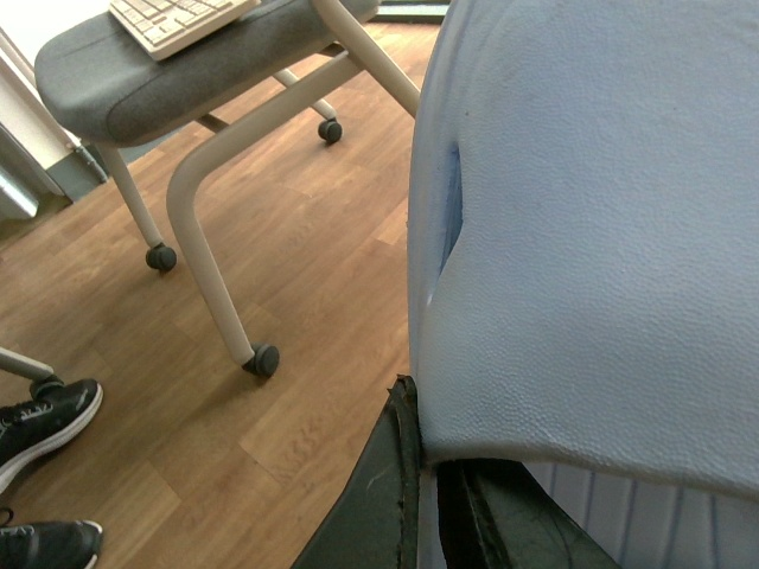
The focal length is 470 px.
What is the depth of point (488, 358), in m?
0.068
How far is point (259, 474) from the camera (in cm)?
65.3
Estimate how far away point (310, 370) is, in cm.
74.5
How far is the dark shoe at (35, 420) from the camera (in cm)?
76.1
